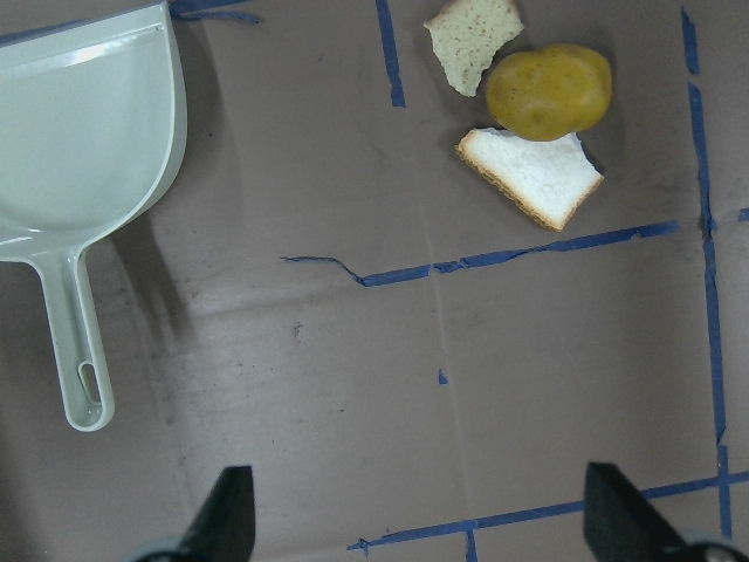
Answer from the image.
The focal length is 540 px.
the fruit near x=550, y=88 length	9.1 cm.
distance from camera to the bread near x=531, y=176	43.3 cm.
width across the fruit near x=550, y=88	6.4 cm.
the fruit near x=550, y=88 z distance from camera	38.2 cm.
